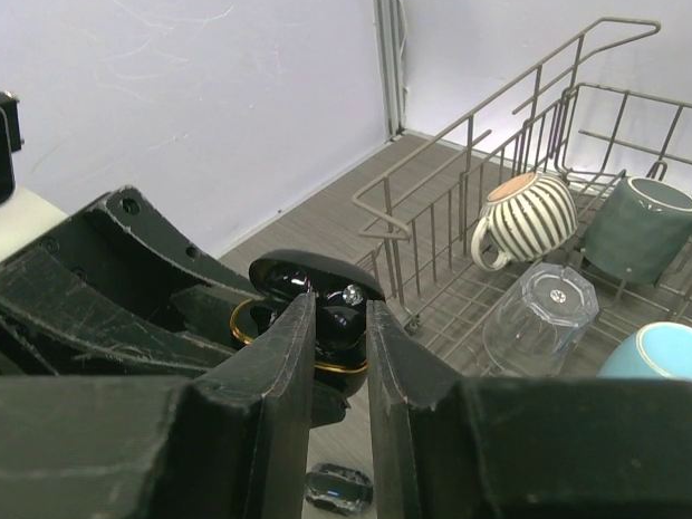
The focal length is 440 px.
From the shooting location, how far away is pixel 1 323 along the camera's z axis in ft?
0.445

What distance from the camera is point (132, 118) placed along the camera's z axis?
1.876ft

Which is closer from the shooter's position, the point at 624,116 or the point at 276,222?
the point at 624,116

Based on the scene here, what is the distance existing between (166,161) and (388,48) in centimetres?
45.5

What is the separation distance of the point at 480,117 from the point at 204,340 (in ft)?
2.386

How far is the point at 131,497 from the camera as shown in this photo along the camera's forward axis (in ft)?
0.094

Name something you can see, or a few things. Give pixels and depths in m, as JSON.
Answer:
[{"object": "small black earbud", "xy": [348, 308], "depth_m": 0.153}]

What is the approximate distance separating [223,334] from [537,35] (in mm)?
642

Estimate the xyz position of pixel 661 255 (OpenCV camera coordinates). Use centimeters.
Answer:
(31.9, -0.4, 43.6)

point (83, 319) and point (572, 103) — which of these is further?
point (572, 103)

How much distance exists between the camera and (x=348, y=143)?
860 mm

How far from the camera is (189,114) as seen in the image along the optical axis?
0.620 meters

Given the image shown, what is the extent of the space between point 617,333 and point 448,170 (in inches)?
15.01

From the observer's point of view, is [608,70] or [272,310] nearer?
[272,310]

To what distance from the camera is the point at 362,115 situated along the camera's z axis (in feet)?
2.798

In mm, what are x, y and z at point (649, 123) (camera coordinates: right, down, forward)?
(388, -174, 552)

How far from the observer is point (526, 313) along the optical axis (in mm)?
371

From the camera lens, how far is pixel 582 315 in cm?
35.6
